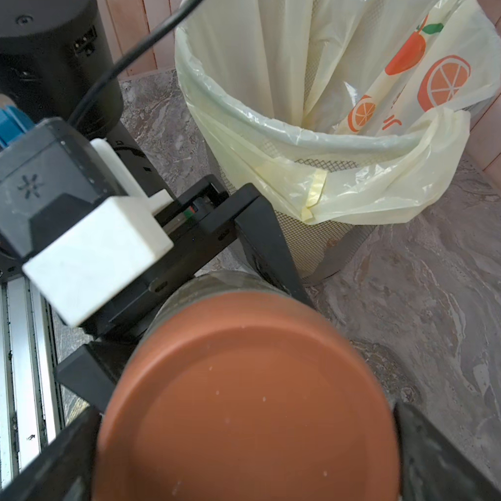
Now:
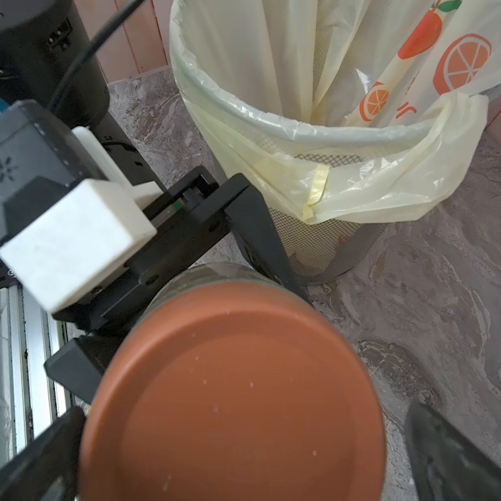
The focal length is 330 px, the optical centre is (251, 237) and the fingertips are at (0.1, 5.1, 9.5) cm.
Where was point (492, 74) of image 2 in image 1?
[472, 93]
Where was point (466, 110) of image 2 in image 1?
[452, 123]
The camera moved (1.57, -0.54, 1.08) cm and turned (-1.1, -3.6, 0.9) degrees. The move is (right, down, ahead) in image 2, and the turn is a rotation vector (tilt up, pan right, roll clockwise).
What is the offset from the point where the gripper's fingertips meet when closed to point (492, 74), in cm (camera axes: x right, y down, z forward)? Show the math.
Match in image 1: (472, 93)
Lens distortion: small
Without the rotation = (472, 93) rotated by (1.1, 3.6, -0.9) degrees = (503, 75)
Disparity in x = 503 - 492 = 11 px
Pixels from centre = 503 - 251 = 252 px
Depth = (focal length × move right - pixels from centre × move ahead) / disparity = (330 × 1.57 - 252 × 1.08) / 11 = (518.1 - 272.16) / 11 = 245.94 / 11 = 22.4 cm
Right of the camera ≈ 16.4 cm
Down from the camera ≈ -10.3 cm
Offset = (right, down, depth) - fingertips = (16.4, -10.3, 22.4) - (0.1, 5.1, 9.5) = (16.3, -15.4, 12.9) cm
Between the fingers? no
